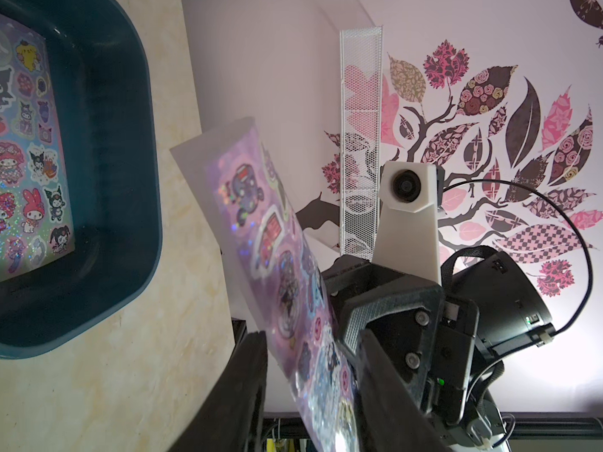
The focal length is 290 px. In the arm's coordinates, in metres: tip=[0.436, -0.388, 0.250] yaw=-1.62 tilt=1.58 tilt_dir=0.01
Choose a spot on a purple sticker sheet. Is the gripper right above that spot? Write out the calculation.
Purple sticker sheet: at (12, 200)
Where the gripper would land: (294, 349)
Offset right in the picture ≈ -0.023 m
Offset up in the picture ≈ 0.117 m
Picture right, in the arm's axes = (cos(yaw), sin(yaw)) = (cos(-1.62), sin(-1.62)) = (-0.049, -0.999)
Picture up, in the arm's axes = (-sin(yaw), cos(yaw)) = (0.999, -0.049)
Move = offset right × picture right + offset up × picture up = -0.023 × (-0.049, -0.999) + 0.117 × (0.999, -0.049) = (0.118, 0.017) m
New position = tip + move = (0.436, -0.388) + (0.118, 0.017) = (0.554, -0.371) m
Distance to move = √(0.118² + 0.017²) = 0.119 m
Lined up (within 0.02 m)? 0.119 ≥ 0.02, so no
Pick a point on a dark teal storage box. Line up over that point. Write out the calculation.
Dark teal storage box: at (20, 317)
Where the gripper would land: (294, 349)
Offset right in the picture ≈ 0.045 m, after correcting for the viewing angle (in raw pixels, the point is left of the landing spot)
Offset up in the picture ≈ 0.081 m
Picture right, in the arm's axes = (cos(yaw), sin(yaw)) = (cos(-1.62), sin(-1.62)) = (-0.049, -0.999)
Picture up, in the arm's axes = (-sin(yaw), cos(yaw)) = (0.999, -0.049)
Move = offset right × picture right + offset up × picture up = 0.045 × (-0.049, -0.999) + 0.081 × (0.999, -0.049) = (0.079, -0.049) m
New position = tip + move = (0.436, -0.388) + (0.079, -0.049) = (0.515, -0.437) m
Distance to move = √(0.079² + (-0.049)²) = 0.093 m
Already lined up (within 0.02 m)? 0.093 ≥ 0.02, so no
